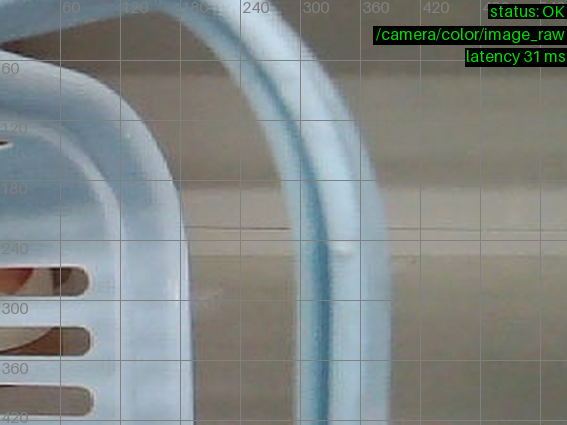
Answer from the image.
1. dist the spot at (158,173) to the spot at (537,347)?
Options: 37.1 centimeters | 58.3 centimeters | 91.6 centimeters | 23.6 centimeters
37.1 centimeters
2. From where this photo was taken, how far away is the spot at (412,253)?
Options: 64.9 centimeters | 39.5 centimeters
64.9 centimeters
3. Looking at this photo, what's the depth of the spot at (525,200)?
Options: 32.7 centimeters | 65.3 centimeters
65.3 centimeters
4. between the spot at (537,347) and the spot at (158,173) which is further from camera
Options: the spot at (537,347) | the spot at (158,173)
the spot at (537,347)
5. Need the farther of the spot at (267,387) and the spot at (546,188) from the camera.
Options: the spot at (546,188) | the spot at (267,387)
the spot at (546,188)
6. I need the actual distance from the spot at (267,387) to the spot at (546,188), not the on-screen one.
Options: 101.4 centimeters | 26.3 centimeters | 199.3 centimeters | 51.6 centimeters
26.3 centimeters
